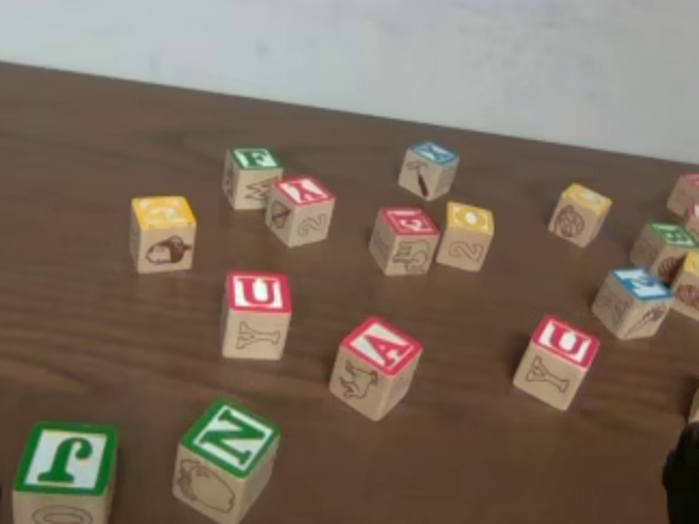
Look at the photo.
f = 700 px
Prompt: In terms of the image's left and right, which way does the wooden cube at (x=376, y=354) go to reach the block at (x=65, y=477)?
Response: left

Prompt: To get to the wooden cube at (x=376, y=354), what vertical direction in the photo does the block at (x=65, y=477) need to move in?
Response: up

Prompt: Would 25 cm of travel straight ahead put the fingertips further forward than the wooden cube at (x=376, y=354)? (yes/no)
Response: yes

